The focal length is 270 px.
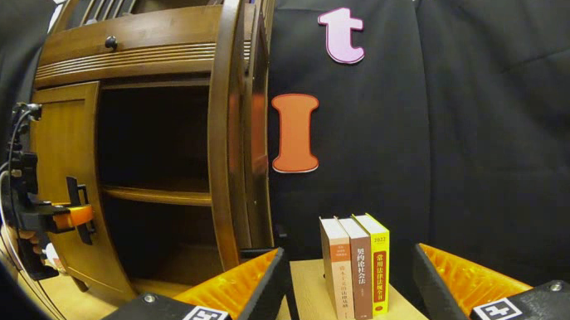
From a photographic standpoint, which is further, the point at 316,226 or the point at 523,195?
the point at 316,226

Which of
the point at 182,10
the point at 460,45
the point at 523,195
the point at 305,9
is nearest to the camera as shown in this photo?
the point at 182,10

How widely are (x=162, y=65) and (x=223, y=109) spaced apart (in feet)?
1.138

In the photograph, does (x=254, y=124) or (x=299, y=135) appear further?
(x=299, y=135)

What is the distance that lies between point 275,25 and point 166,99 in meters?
0.595

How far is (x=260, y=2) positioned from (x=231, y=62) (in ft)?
1.284

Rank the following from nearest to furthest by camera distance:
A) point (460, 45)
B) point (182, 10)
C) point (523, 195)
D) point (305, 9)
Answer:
1. point (182, 10)
2. point (523, 195)
3. point (460, 45)
4. point (305, 9)

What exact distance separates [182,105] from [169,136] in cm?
11.7

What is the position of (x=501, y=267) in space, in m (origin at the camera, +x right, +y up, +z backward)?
(0.660, -0.444, -0.580)

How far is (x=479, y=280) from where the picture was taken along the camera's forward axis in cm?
8.2

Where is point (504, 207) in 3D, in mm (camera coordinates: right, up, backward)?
(670, -205, -607)

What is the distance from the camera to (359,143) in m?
0.964

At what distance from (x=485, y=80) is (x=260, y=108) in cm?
77.1

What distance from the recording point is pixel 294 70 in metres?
0.937

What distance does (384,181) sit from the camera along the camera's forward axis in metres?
0.971

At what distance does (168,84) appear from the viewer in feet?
1.361

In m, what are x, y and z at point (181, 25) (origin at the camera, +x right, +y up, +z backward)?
(-0.205, 0.261, -0.395)

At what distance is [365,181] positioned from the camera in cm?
97.3

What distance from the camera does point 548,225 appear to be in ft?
1.416

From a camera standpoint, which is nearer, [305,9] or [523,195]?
[523,195]

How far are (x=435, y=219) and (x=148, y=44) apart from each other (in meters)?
1.167

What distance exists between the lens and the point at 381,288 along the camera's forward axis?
50.7 centimetres

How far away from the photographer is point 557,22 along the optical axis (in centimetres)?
33.0
